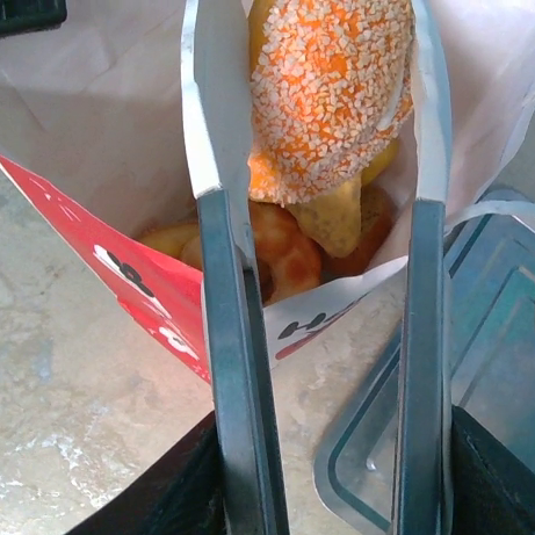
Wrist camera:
Looking down the gripper's axis, how far ahead of the tips is the paper bag at (x=63, y=128)? Use metres. Use a full sentence.
The approach depth from the fingertips to the paper bag at (x=63, y=128) is about 0.11 m.
Is the tray at (x=515, y=389) positioned less than 0.22 m from the arm's fingertips? True or false?
False.
does the gripper need to shift right to line up with the paper bag at (x=63, y=128)
True or false?
False.
